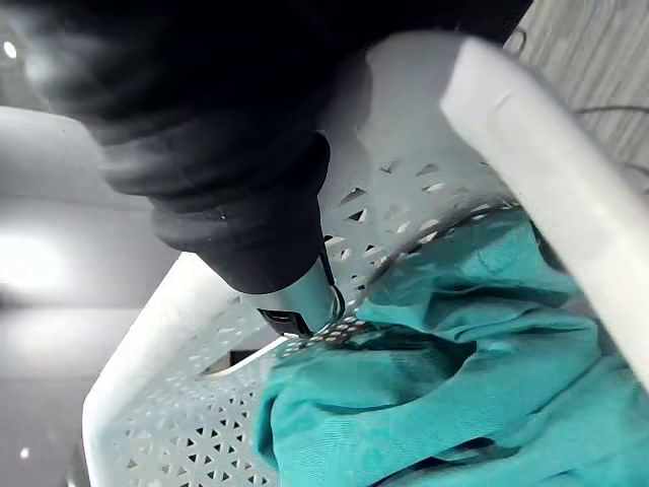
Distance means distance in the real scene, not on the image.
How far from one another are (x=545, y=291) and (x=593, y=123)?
0.796 meters

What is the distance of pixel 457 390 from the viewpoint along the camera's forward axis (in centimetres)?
11.0

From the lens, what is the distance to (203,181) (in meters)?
0.047

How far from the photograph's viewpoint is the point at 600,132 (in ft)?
2.085

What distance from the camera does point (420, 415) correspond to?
0.372 feet

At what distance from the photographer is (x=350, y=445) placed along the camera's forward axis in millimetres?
124

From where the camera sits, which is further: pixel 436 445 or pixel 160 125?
pixel 436 445

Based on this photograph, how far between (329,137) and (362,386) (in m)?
0.106

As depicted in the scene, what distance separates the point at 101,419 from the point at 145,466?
0.056 m

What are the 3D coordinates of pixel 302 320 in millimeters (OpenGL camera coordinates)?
(-4, -18, -85)

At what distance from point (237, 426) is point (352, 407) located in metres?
0.107

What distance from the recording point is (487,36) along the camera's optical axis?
6.0 cm

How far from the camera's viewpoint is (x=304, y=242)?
63 millimetres

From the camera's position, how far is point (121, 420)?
15.3 centimetres

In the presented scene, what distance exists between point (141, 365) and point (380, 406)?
0.095m

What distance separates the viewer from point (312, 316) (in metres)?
0.086

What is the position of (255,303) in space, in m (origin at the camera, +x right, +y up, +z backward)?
(-0.015, -0.012, -0.075)

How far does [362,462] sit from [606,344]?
0.325 feet

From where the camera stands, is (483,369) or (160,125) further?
(483,369)

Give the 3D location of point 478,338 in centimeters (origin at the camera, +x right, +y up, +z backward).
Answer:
(6.3, -3.3, -11.9)

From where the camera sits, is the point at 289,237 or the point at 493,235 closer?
the point at 289,237
